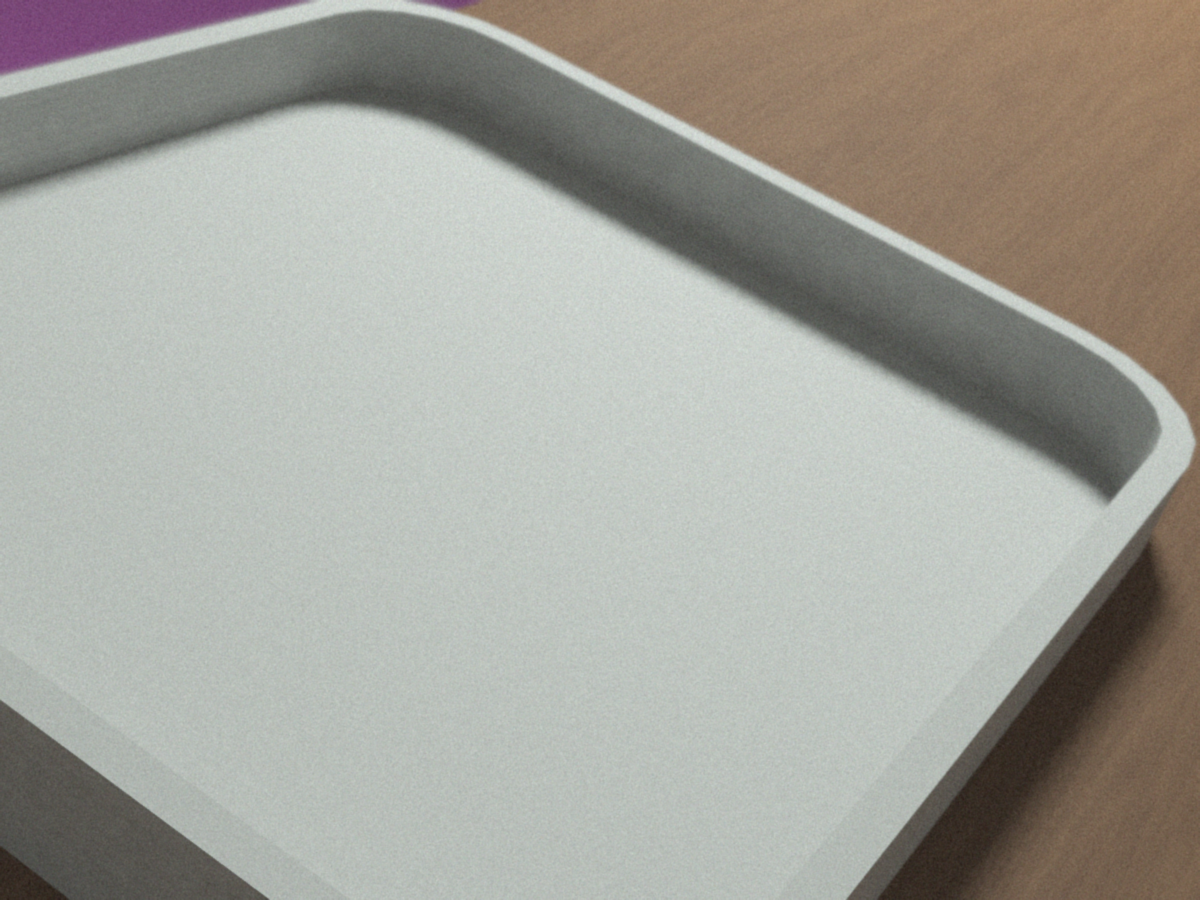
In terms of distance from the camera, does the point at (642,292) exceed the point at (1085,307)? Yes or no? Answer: no
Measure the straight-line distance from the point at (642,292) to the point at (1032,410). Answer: roughly 93 millimetres
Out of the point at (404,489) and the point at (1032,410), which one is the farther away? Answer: the point at (1032,410)
